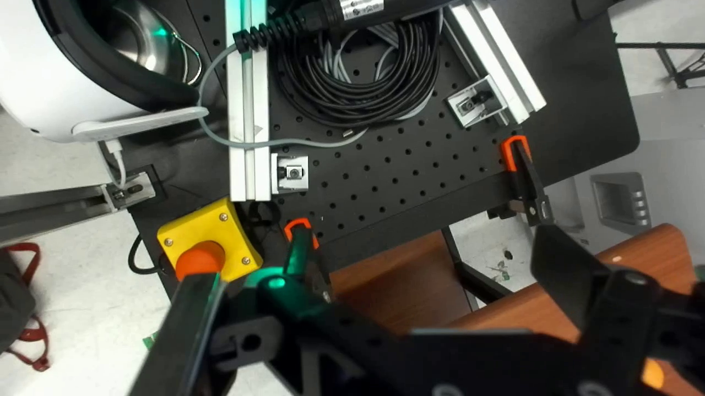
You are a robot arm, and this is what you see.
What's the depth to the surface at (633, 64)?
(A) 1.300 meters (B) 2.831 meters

A

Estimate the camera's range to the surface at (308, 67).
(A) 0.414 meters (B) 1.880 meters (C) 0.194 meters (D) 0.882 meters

A

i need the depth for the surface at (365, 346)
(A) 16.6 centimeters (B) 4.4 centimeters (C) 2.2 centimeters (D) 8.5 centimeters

D

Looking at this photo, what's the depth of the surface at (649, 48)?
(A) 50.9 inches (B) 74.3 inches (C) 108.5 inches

A

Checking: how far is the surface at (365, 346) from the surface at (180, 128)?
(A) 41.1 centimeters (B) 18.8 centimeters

A

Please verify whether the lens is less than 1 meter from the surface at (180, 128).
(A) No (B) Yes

B

